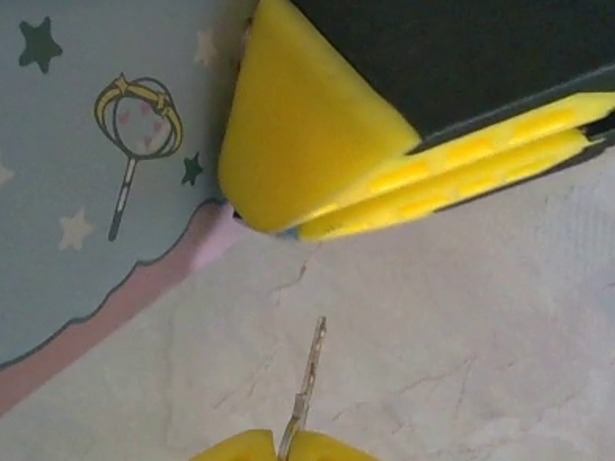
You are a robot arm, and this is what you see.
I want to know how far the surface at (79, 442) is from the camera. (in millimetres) Close to 157 mm.
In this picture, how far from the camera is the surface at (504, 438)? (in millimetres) That's 250 mm.
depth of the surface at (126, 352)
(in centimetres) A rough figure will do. 18 cm.
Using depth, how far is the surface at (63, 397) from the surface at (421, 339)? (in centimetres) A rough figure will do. About 15 cm, straight-line.
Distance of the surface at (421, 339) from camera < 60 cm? yes
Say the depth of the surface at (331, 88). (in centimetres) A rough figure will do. Maybe 9 cm.
